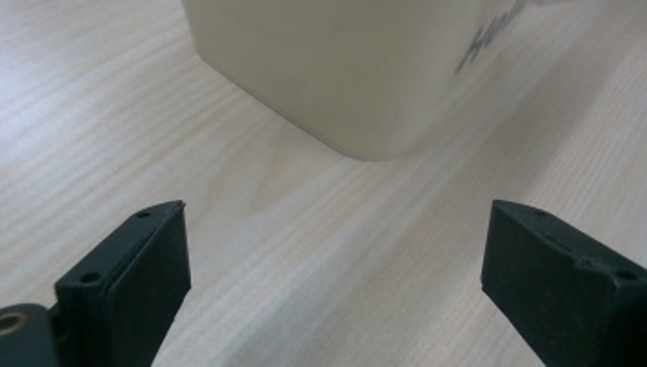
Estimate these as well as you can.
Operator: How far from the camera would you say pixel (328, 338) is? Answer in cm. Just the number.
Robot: 13.8
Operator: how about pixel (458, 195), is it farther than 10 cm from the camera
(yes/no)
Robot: yes
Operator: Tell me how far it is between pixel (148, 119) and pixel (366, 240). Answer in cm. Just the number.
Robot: 12.0
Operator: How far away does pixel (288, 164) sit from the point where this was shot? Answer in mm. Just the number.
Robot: 179
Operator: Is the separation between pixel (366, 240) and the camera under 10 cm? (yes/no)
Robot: no
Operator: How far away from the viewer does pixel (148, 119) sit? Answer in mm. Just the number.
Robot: 188
